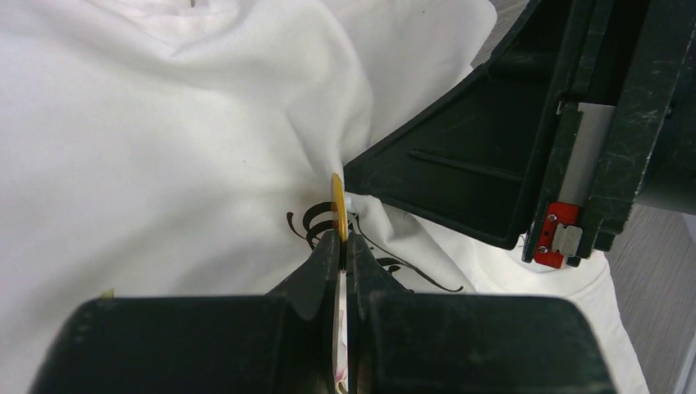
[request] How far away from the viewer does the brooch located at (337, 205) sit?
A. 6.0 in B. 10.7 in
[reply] A. 6.0 in
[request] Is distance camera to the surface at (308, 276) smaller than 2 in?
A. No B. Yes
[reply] A. No
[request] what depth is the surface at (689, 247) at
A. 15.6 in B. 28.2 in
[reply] A. 15.6 in
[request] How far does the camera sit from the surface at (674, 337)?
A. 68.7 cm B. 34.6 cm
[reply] B. 34.6 cm
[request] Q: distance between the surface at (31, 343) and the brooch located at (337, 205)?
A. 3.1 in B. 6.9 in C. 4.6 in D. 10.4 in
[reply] C. 4.6 in
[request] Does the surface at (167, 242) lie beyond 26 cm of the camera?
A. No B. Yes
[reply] A. No
